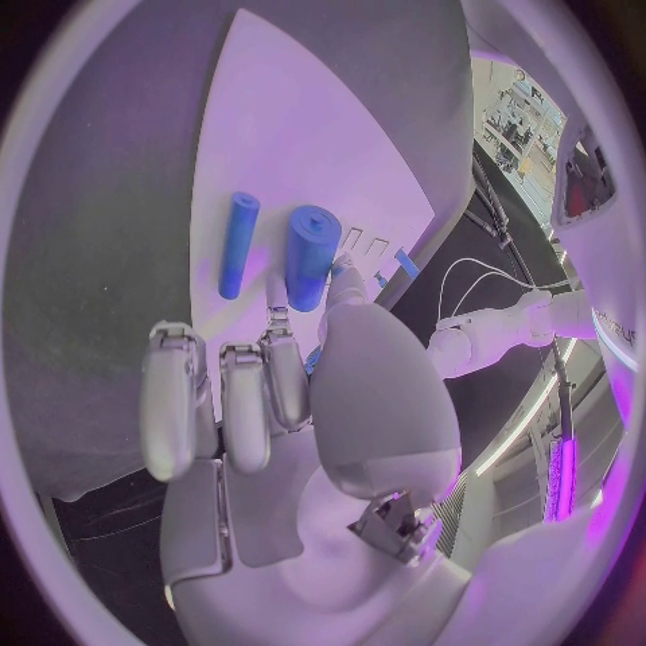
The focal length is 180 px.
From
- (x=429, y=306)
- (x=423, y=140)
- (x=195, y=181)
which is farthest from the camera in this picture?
(x=429, y=306)

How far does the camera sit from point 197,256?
3.34 inches

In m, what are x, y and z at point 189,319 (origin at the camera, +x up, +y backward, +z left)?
(0.002, -0.112, 0.091)

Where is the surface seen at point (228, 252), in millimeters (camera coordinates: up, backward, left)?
(29, -83, 45)

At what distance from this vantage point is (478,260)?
0.535 m

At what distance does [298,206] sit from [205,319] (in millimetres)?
91

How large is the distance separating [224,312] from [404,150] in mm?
192

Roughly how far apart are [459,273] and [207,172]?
2.718ft

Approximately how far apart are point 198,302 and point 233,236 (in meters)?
0.052

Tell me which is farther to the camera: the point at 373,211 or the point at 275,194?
the point at 373,211

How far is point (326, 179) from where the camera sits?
105 mm

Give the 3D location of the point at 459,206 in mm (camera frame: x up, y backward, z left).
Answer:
(281, -406, -430)

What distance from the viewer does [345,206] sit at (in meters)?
0.134

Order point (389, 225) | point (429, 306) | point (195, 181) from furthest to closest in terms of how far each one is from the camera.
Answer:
point (429, 306) → point (389, 225) → point (195, 181)

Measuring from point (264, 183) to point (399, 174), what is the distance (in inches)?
5.36

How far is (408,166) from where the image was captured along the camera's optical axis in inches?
5.68

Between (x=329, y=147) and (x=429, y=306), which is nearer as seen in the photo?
(x=329, y=147)

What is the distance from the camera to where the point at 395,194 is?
16.4cm

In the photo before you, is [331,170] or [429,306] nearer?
[331,170]

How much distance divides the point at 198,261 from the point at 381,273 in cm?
28.1

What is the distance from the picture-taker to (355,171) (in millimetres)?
113

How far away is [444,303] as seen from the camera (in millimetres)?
654

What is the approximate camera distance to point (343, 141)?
0.298ft
